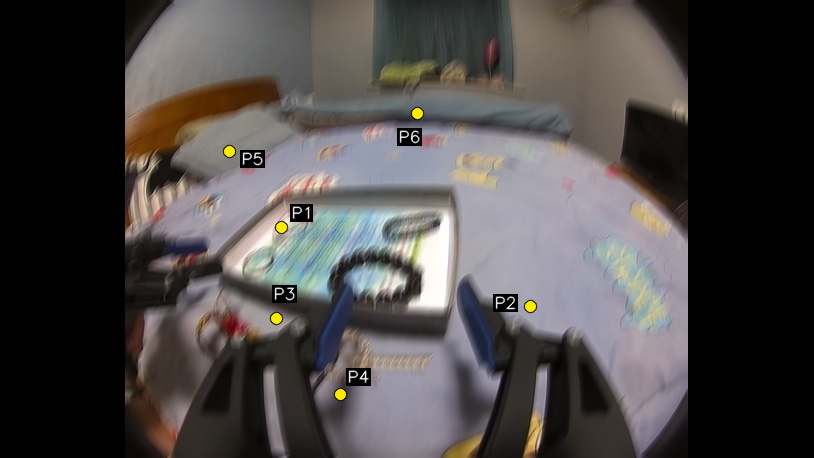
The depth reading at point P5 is 638 mm.
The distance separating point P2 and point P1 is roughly 354 mm.
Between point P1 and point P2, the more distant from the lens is point P1.
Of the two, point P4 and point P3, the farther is point P3.
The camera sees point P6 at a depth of 1023 mm.
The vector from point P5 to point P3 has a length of 867 mm.
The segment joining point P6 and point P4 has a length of 1175 mm.
